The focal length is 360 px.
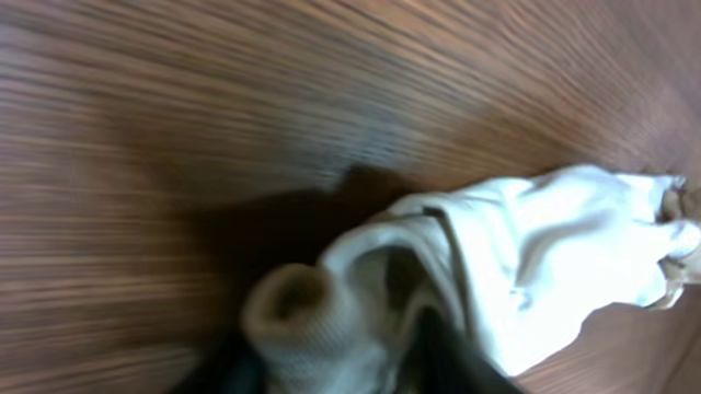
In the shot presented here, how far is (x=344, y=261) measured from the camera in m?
0.09

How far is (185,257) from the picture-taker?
0.271 feet

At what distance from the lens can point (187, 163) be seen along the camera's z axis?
2.98 inches

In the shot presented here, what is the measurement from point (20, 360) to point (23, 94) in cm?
5.3

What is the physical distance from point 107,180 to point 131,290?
0.03 meters

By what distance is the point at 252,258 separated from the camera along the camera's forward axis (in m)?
0.09

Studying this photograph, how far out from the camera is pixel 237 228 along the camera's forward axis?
0.09 m

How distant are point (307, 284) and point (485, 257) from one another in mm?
50

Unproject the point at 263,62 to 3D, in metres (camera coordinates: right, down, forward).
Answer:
(-0.019, -0.029, 0.077)

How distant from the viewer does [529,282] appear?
116 millimetres

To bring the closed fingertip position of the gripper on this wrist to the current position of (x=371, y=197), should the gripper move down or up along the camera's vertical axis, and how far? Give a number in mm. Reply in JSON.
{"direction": "up", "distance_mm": 34}

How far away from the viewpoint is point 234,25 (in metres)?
0.07

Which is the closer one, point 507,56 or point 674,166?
point 507,56

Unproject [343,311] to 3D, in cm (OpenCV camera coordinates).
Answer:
(-0.2, 2.6, 8.2)

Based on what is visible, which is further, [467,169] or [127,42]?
[467,169]

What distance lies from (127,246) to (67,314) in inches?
0.71

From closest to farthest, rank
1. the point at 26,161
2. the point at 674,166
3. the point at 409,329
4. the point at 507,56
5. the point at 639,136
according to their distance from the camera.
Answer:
the point at 26,161, the point at 409,329, the point at 507,56, the point at 639,136, the point at 674,166

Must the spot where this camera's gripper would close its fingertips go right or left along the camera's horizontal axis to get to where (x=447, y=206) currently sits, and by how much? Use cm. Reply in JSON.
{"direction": "right", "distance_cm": 2.7}

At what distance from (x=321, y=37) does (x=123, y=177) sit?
52 mm

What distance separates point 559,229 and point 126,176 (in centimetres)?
13.8

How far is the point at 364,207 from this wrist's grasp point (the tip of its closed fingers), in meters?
0.03

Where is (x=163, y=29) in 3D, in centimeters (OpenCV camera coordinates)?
(-3.5, -3.1, 6.5)

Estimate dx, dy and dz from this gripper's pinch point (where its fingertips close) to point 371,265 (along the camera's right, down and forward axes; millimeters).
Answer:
(6, -17, -5)

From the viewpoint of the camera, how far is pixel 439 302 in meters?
0.09

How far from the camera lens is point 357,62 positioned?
0.292ft

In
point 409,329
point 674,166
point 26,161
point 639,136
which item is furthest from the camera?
point 674,166

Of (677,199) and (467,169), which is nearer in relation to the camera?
(467,169)
